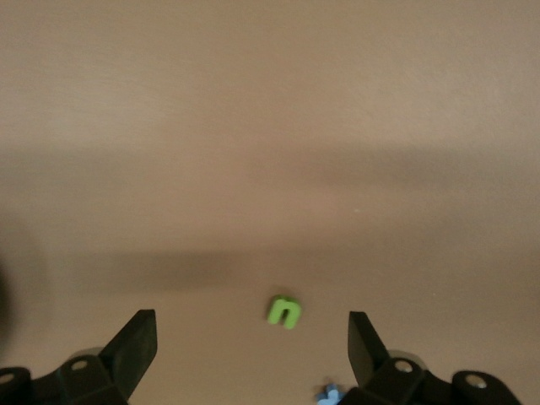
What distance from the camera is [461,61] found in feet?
0.797

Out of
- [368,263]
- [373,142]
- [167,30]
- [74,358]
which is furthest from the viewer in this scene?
[368,263]

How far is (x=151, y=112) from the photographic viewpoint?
236 millimetres

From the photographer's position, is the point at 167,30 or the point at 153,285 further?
the point at 153,285

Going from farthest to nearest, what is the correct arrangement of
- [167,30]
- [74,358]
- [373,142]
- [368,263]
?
[368,263] → [373,142] → [167,30] → [74,358]

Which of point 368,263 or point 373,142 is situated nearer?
point 373,142

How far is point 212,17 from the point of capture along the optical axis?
22.6cm

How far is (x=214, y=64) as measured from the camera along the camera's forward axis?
232 millimetres

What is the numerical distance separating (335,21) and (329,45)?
1.7 cm

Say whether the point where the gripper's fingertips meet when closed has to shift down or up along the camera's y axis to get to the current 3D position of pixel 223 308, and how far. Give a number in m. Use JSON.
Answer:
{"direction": "down", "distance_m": 0.023}

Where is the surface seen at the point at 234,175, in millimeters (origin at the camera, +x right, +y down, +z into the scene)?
(-29, -23, 250)

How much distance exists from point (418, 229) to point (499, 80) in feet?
0.421

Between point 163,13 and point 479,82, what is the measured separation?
238 millimetres

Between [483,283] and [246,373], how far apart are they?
0.223 metres

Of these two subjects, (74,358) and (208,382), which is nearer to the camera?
(74,358)

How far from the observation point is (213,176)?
0.249m

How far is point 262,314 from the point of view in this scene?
0.277 meters

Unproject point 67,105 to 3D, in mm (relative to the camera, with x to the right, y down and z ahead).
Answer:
(-146, -72, 231)

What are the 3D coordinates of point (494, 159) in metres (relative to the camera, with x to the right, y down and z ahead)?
(0.178, -0.038, 0.261)

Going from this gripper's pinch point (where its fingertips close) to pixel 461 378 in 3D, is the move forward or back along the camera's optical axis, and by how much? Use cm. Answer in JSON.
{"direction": "back", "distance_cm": 6.7}

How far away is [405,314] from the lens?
286 mm

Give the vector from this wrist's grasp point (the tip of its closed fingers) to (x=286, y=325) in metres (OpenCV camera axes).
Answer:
(0.022, 0.037, 0.107)

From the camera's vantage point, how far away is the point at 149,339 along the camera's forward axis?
0.143 metres

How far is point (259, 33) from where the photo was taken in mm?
230

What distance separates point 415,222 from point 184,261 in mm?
191

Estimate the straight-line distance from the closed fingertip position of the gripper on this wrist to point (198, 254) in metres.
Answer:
0.111

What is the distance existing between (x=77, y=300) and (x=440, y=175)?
310 millimetres
